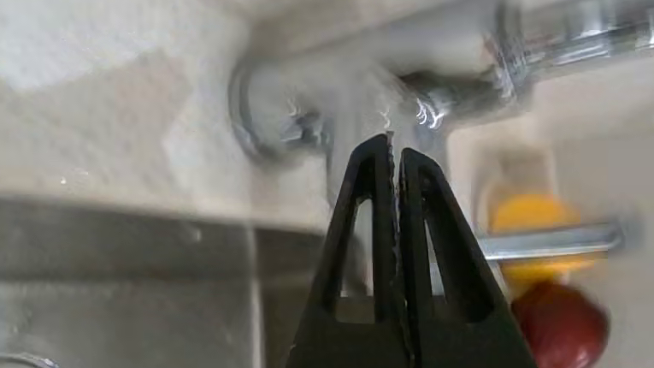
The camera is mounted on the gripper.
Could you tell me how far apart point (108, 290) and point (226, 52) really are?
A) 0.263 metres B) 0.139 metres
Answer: A
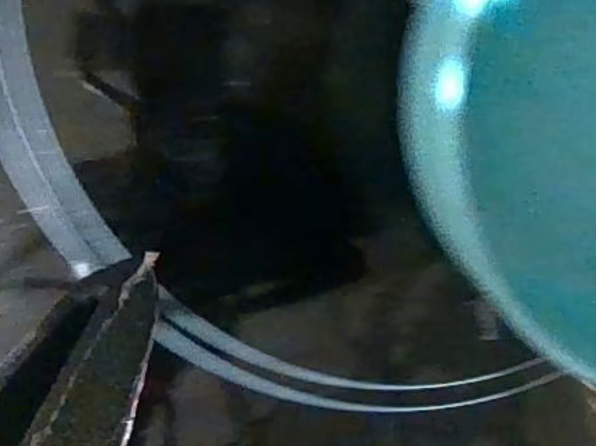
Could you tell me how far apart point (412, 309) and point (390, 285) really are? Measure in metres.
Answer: 0.009 metres
